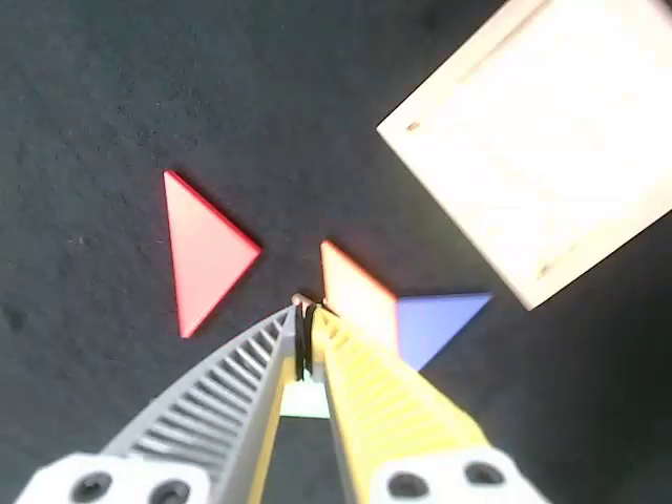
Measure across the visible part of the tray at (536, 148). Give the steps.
Physical size ≈ 12.3 cm
Edges: (483, 24), (651, 223)
Size in pixels = √((651 - 483)² + (223 - 24)²) = 260 px
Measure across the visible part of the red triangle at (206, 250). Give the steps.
Physical size ≈ 5.0 cm
Edges: (172, 255), (258, 245)
Size in pixels = √((258 - 172)² + (255 - 245)²) = 87 px
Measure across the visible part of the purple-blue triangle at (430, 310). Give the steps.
Physical size ≈ 2.9 cm
Edges: (416, 296), (455, 335)
Size in pixels = √((455 - 416)² + (335 - 296)²) = 55 px
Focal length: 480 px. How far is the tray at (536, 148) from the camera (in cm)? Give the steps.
Depth = focal length · physical size / size in pixels = 480 · 12.3 / 260 = 22.7 cm
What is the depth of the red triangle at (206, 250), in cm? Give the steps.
Depth = focal length · physical size / size in pixels = 480 · 5.0 / 87 = 27.6 cm
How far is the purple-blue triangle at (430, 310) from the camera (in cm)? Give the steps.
Depth = focal length · physical size / size in pixels = 480 · 2.9 / 55 = 25.3 cm
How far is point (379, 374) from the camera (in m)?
0.11
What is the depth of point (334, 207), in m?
0.25
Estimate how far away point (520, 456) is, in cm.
26.0
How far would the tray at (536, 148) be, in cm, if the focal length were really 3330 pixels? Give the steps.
Depth = focal length · physical size / size in pixels = 3330 · 12.3 / 260 = 157.5 cm
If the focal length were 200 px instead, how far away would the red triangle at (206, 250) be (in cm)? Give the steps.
Depth = focal length · physical size / size in pixels = 200 · 5.0 / 87 = 11.5 cm
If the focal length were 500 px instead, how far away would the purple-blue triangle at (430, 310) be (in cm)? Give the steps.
Depth = focal length · physical size / size in pixels = 500 · 2.9 / 55 = 26.4 cm
